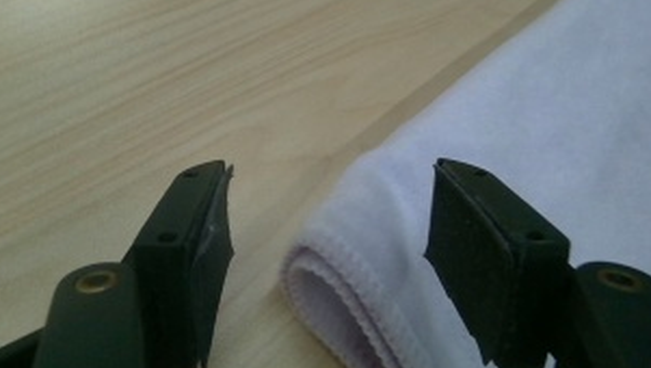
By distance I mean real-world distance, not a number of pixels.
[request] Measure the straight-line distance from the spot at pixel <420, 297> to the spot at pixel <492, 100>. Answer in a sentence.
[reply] The distance separating the spot at pixel <420, 297> and the spot at pixel <492, 100> is roughly 9.8 centimetres.
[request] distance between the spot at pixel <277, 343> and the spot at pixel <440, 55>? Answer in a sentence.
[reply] The segment joining the spot at pixel <277, 343> and the spot at pixel <440, 55> has a length of 13.5 centimetres.
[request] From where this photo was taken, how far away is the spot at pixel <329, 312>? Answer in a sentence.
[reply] The estimated depth of the spot at pixel <329, 312> from the camera is 11.5 centimetres.
